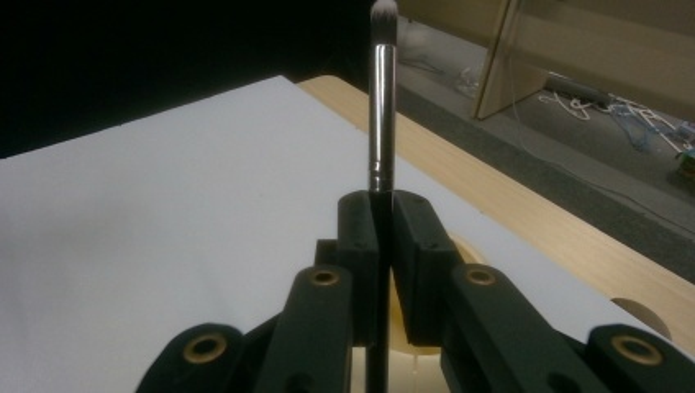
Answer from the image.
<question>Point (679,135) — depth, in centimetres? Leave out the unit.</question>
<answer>168.9</answer>
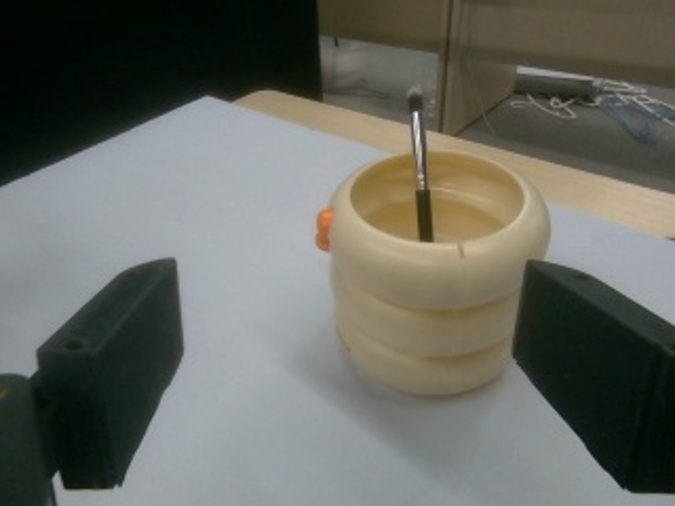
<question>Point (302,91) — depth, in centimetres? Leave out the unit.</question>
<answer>133.2</answer>
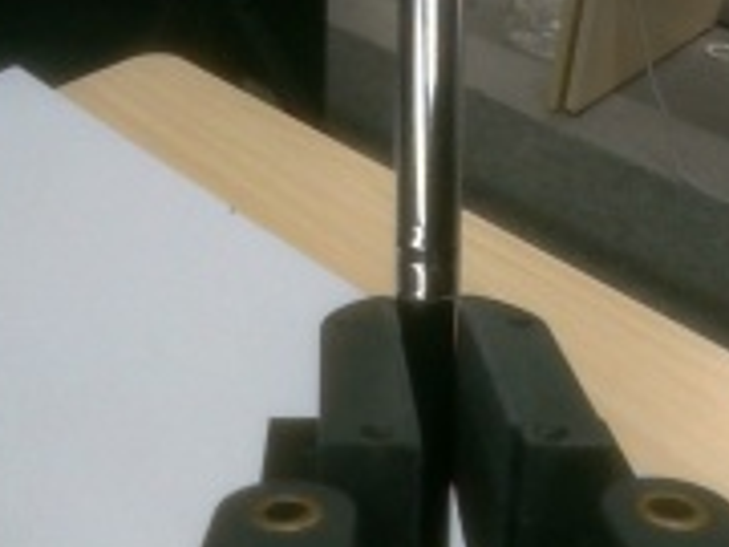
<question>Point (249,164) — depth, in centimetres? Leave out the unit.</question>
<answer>47.8</answer>
